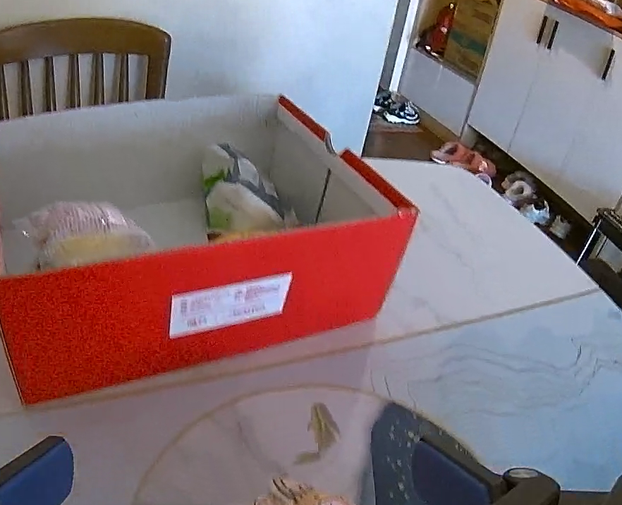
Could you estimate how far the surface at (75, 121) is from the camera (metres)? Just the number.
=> 0.403
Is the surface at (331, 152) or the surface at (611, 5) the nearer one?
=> surface at (331, 152)
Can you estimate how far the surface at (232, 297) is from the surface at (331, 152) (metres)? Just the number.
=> 0.175
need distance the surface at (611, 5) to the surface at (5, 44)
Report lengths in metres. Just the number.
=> 2.225
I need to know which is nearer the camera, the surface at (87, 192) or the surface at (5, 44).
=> surface at (87, 192)
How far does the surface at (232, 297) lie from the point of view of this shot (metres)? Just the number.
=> 0.322
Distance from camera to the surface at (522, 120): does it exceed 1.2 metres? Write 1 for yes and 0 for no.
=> 1
